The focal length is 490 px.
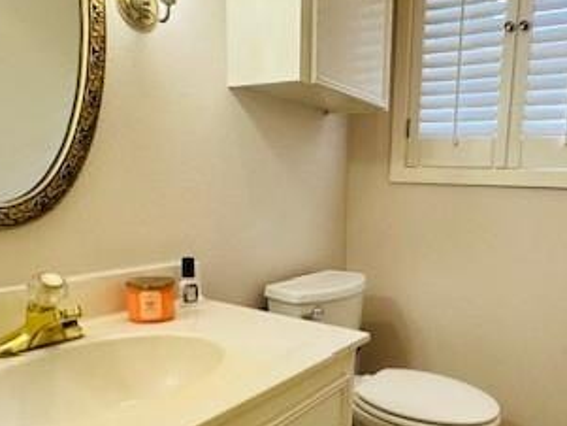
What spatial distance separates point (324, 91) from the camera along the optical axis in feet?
4.66

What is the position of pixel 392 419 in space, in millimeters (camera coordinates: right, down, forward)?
(301, 565, 1241)

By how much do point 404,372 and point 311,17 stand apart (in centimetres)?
106

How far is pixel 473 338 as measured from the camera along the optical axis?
1688 millimetres

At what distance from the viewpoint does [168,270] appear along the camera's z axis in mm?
1245

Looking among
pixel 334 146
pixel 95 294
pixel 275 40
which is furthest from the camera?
pixel 334 146

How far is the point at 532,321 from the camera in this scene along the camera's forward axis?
156 centimetres

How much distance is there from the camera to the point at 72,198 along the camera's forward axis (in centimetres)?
109

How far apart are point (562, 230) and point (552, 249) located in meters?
0.07

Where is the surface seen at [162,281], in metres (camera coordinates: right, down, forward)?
(-0.26, 0.16, 1.13)

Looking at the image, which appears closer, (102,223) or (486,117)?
(102,223)

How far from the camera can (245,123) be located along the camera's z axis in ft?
4.78

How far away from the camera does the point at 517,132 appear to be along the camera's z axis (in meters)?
1.59

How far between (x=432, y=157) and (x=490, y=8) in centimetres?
51

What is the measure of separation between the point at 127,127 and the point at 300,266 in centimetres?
76

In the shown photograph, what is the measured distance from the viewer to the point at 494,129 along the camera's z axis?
164 cm

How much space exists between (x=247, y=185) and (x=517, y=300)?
1002 mm

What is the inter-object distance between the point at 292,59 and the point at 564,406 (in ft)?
4.66

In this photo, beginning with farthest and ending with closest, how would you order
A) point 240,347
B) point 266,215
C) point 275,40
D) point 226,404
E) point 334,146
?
point 334,146 → point 266,215 → point 275,40 → point 240,347 → point 226,404

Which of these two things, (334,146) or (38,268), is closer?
(38,268)

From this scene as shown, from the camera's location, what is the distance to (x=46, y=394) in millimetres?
899

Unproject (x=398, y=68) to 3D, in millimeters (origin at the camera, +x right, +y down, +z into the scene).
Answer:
(442, -524, 1850)

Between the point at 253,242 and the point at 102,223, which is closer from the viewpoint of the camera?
the point at 102,223
